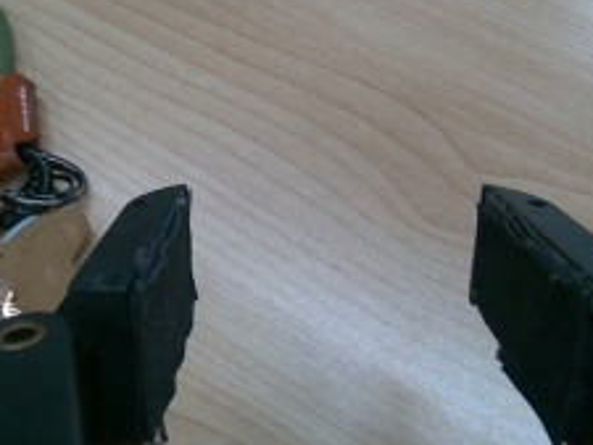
[request] Find the distance between the spot at <130, 272> and the camera. Tell me briefly.
[reply] 73 mm or so.
[request] Find the distance between the spot at <333, 414> and the camera. Tell me briefly.
[reply] 154 mm or so.
[request] Find the distance between the spot at <386, 67> and the camera. Tell me briefly.
[reply] 207 mm or so.
[request] Find the distance between the spot at <127, 96> and the camera. Tell me briefly.
[reply] 206 mm or so.
[request] Find the distance between the spot at <560, 351> and the camera. Tell me briefly.
[reply] 76 mm or so.
[request] Find the distance between the spot at <246, 280> and the camera. Tell me briefly.
[reply] 172 mm or so.
